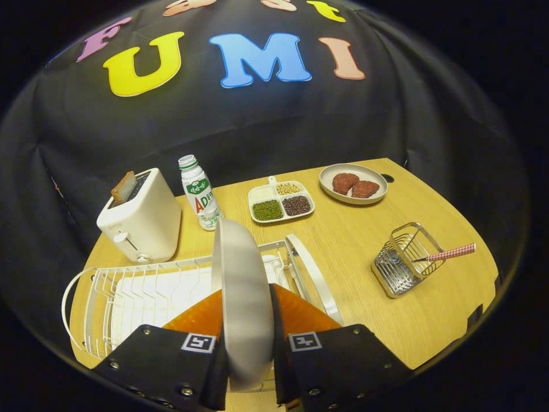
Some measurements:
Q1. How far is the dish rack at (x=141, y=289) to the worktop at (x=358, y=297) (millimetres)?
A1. 409 mm

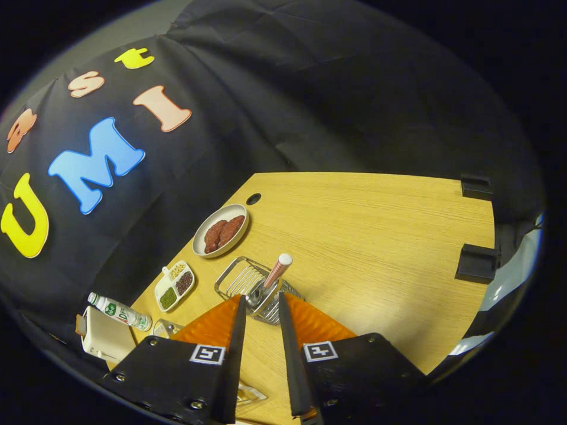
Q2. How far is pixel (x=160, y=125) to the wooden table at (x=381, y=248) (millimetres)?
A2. 860 mm

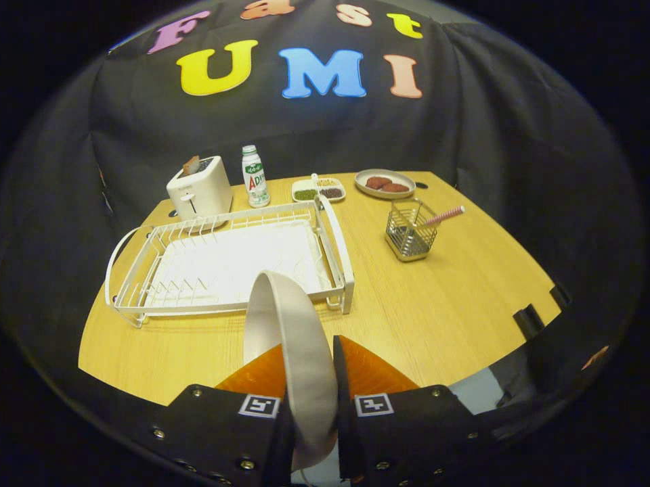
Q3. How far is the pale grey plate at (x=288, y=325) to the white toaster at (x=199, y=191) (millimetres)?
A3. 475 mm

